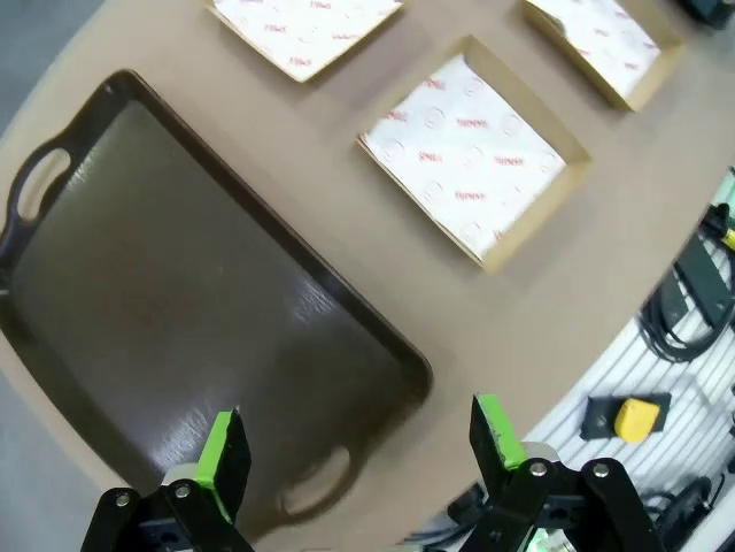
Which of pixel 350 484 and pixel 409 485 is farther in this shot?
pixel 409 485

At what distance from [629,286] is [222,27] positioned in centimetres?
43.8

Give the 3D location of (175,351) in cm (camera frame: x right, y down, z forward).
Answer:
(-16.3, 6.0, 32.7)

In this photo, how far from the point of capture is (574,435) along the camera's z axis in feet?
1.573

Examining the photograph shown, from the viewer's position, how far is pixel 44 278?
323 mm

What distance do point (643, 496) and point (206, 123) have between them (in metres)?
0.768

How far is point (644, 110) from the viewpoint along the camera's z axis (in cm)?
31.4

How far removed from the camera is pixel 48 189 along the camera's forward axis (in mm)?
314

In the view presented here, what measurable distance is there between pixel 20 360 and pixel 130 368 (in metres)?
0.163

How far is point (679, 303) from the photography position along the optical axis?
462 millimetres

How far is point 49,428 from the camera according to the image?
0.339 metres

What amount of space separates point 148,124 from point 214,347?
0.203 meters

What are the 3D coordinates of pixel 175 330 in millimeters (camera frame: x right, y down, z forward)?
(-162, 42, 325)

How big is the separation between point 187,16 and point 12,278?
0.320 m

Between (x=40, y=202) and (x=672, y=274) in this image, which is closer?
(x=40, y=202)

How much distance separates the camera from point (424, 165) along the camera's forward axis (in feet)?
1.044

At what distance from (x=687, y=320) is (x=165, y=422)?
65.9 centimetres

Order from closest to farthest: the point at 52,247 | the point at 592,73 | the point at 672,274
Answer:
the point at 592,73 < the point at 52,247 < the point at 672,274

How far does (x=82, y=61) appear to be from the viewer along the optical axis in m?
0.313

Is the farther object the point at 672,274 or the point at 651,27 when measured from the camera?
the point at 672,274

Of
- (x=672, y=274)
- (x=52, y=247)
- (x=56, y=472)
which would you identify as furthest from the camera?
(x=672, y=274)

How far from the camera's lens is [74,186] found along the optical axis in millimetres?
317

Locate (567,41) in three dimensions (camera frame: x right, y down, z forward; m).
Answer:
(0.169, -0.201, 0.281)
